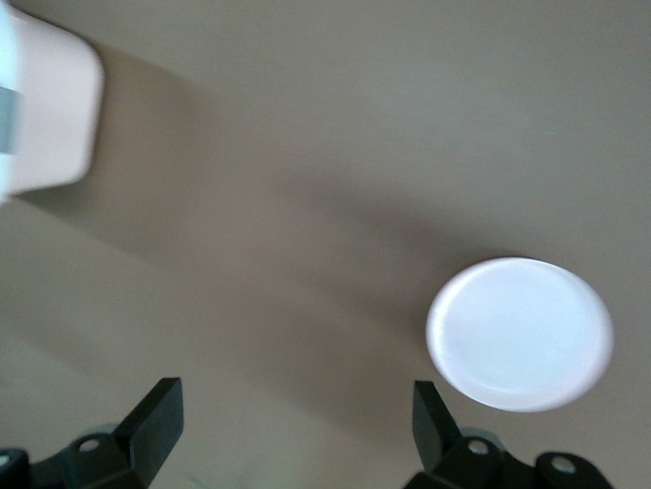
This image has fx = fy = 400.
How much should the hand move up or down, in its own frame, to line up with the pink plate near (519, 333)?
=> Down 2.9 in
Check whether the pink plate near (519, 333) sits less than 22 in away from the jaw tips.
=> Yes
